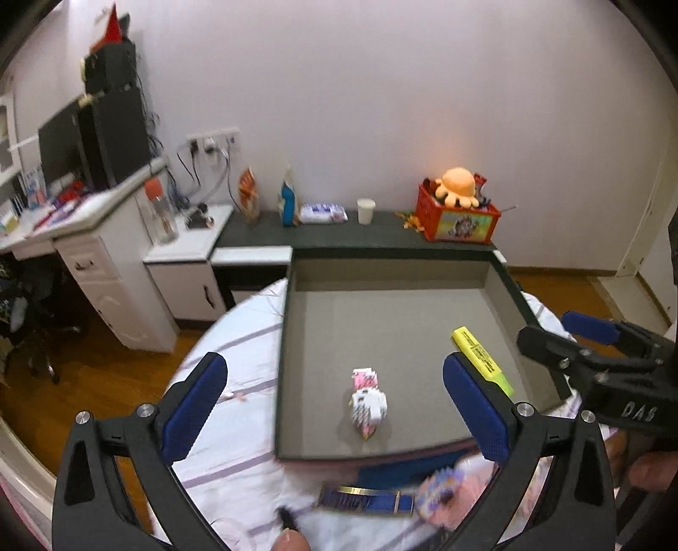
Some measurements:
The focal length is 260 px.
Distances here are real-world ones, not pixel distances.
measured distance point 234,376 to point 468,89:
1232 mm
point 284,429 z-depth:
205 mm
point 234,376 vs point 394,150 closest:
Point 234,376
